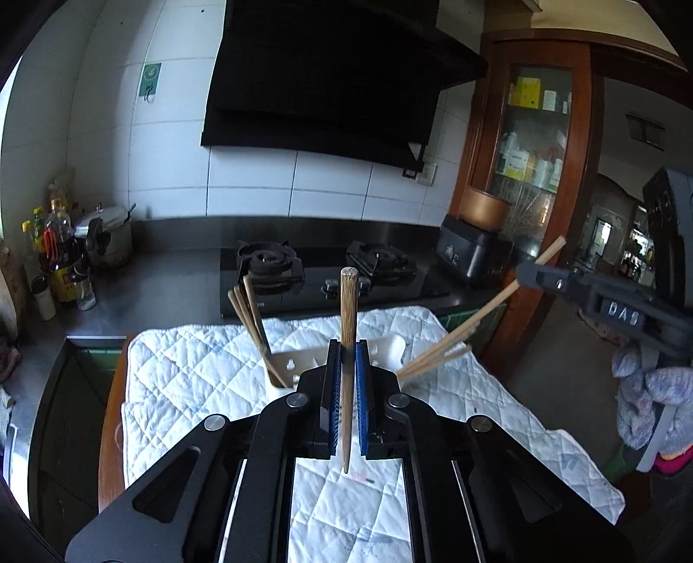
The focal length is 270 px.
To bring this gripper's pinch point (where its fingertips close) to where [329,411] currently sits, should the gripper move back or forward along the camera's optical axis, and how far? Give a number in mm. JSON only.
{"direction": "back", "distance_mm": 54}

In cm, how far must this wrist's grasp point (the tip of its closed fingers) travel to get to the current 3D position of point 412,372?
22.2

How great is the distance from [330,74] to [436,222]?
0.913m

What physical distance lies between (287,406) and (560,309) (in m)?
4.046

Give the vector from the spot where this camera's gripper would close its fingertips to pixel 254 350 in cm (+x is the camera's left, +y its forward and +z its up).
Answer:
(18.3, 34.5, -10.0)

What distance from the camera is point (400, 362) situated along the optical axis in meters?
0.371

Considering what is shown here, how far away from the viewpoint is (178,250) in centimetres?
82.8

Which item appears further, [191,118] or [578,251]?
[578,251]

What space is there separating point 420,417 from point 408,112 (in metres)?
1.109

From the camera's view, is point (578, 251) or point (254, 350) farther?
point (578, 251)

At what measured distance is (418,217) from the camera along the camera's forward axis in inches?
50.30

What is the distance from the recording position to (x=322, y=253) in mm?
1021

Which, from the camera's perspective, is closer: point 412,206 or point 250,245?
point 250,245

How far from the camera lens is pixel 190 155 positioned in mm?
739

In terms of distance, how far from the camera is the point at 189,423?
303 millimetres

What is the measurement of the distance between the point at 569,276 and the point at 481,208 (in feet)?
2.959

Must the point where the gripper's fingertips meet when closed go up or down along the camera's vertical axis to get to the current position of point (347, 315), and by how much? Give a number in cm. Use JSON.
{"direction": "up", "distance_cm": 1.9}

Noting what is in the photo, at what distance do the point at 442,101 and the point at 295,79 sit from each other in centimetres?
72.5

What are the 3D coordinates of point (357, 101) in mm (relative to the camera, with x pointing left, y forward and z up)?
(-28, 803, 641)

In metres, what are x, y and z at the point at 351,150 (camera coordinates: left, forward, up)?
(-0.004, 0.917, 0.485)

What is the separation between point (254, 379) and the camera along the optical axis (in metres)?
0.415

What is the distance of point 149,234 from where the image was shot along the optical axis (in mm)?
763

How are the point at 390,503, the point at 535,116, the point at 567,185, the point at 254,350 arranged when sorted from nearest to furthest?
the point at 390,503
the point at 254,350
the point at 567,185
the point at 535,116

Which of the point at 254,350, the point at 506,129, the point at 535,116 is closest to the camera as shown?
the point at 254,350

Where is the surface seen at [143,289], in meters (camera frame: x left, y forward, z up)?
(0.580, 0.586, -0.026)

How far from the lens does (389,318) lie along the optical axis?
66.1cm

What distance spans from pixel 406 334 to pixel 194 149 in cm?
90.3
